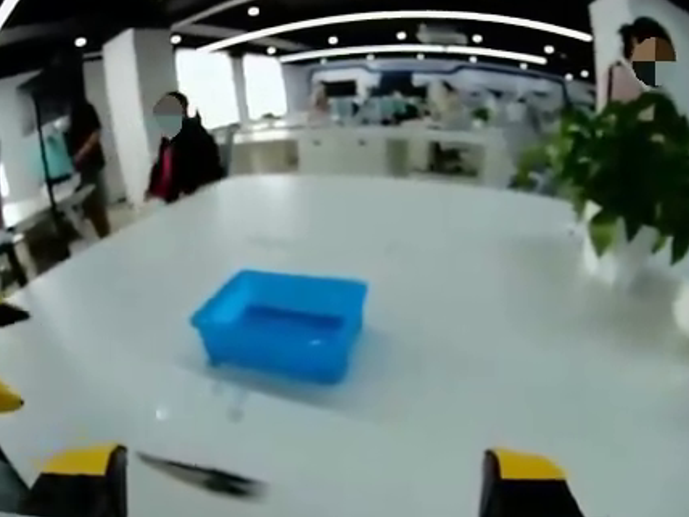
the tweezers at (197, 477) z distance from camera (metres) = 0.22
nearer to lens (pixel (334, 58) / pixel (298, 250)) = pixel (298, 250)
lens-to-pixel (448, 324) distance (metres) = 0.40
farther target (pixel (488, 155), pixel (176, 189)) = pixel (488, 155)
